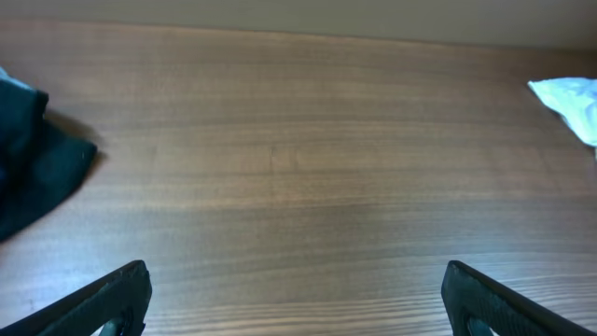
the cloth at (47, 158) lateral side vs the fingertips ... left
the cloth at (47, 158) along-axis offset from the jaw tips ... 26.2 cm
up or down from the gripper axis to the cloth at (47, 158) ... down
